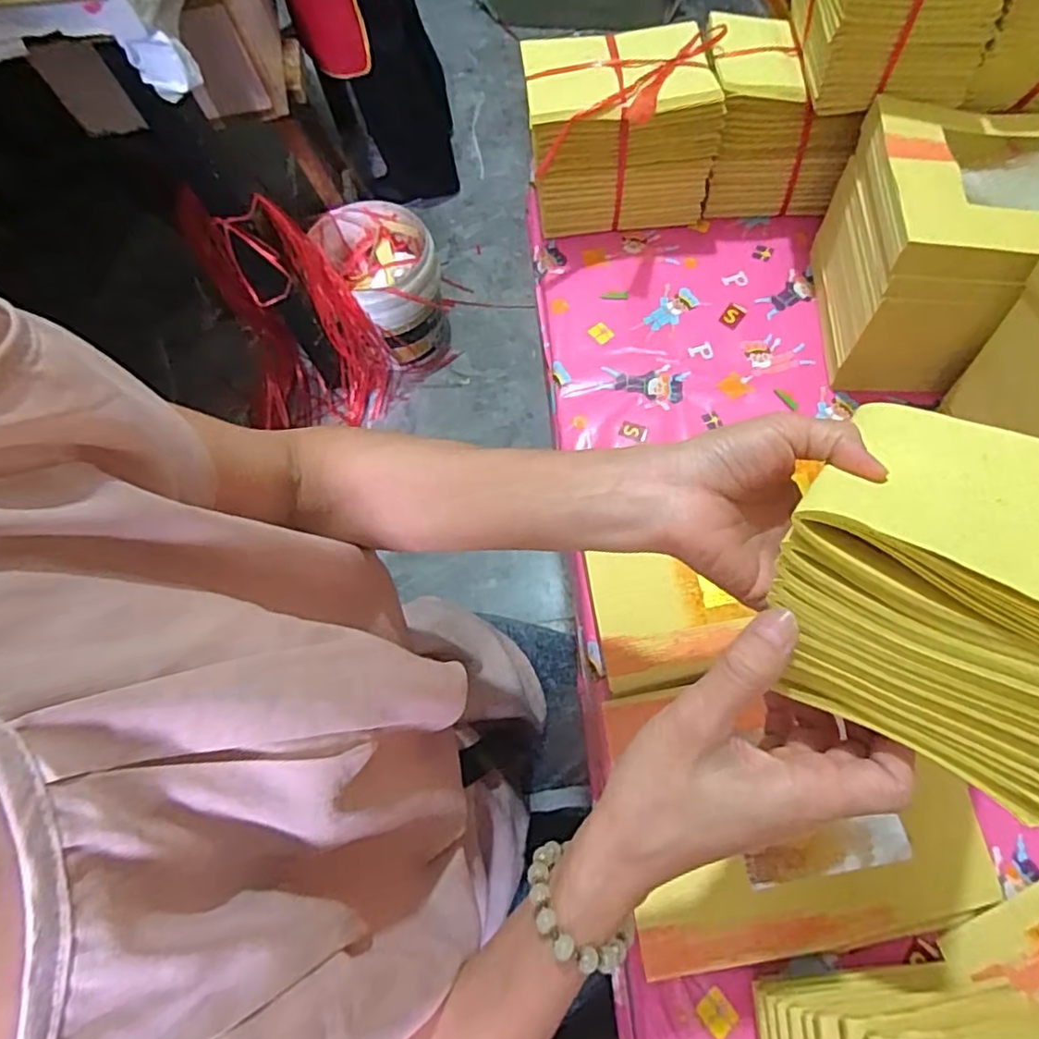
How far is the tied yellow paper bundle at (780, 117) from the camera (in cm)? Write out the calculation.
Endpoints: (775, 19), (775, 217)
True size ~ 19.4 cm
Apparent size = 217 - 19 = 198 px
Focal length ~ 640 px
Distance from the camera = focal length * true size / apparent size = 640 * 19.4 / 198 = 62.7 cm
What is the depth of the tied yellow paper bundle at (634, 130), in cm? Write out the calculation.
Endpoints: (628, 32), (628, 234)
True size ~ 19.2 cm
Apparent size = 234 - 32 = 202 px
Distance from the camera = focal length * true size / apparent size = 640 * 19.2 / 202 = 60.8 cm
